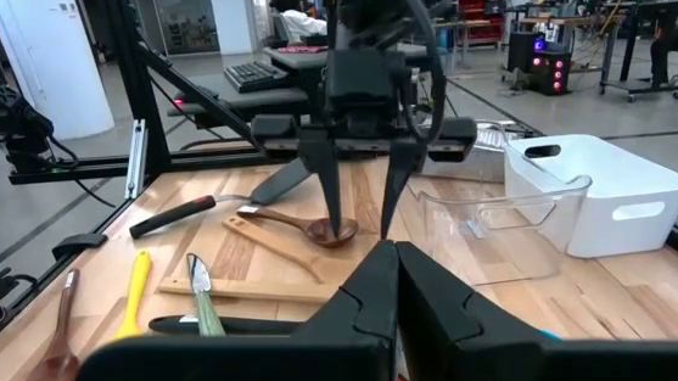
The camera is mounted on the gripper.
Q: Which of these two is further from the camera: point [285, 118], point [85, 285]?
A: Point [85, 285] is further away.
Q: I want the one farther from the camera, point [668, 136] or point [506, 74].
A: Point [506, 74] lies farther out.
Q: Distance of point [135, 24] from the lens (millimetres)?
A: The depth is 684 mm.
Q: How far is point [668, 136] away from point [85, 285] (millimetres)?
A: Just about 4089 mm.
